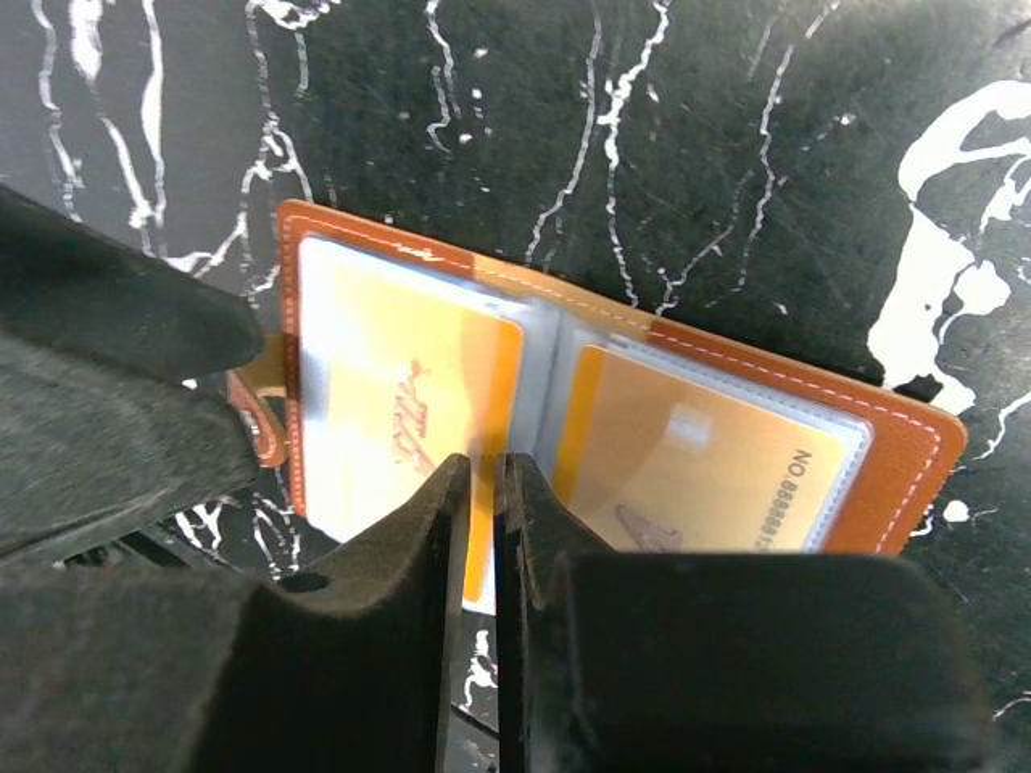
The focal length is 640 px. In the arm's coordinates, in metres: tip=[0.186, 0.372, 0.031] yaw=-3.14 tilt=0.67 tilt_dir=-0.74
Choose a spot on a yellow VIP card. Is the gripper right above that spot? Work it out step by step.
Yellow VIP card: pixel (674, 462)
Spot straight below the gripper: (494, 453)
Error right in the image ≈ 0.043 m
Error up in the image ≈ 0.010 m
Image right, in the arm's axes = (cos(yaw), sin(yaw)) = (cos(-3.14), sin(-3.14)) = (-1.000, -0.002)
Image up, in the arm's axes = (-sin(yaw), cos(yaw)) = (0.002, -1.000)
Move = error right × image right + error up × image up = 0.043 × (-1.000, -0.002) + 0.010 × (0.002, -1.000) = (-0.043, -0.010) m
Goal = tip + move = (0.186, 0.372) + (-0.043, -0.010) = (0.143, 0.362) m
Length of the move = √((-0.043)² + (-0.010)²) = 0.044 m
Lined up (within 0.02 m)? 0.044 ≥ 0.02, so no
